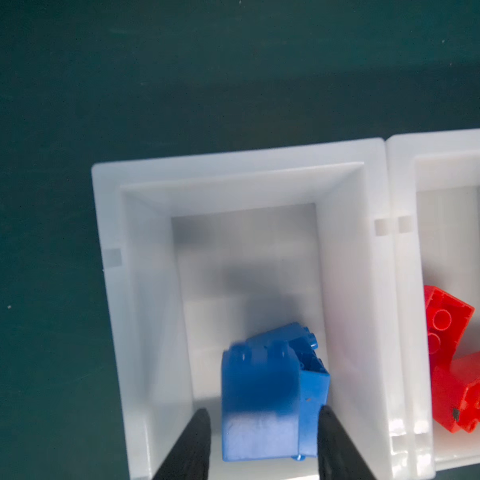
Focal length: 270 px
Left/right offset of the blue lego at (274, 372) with respect to the end effector (millimeters)? right 6mm
Along the direction of approach, how far does the blue lego at (274, 372) lie ahead of the tips (millimeters)? 31mm
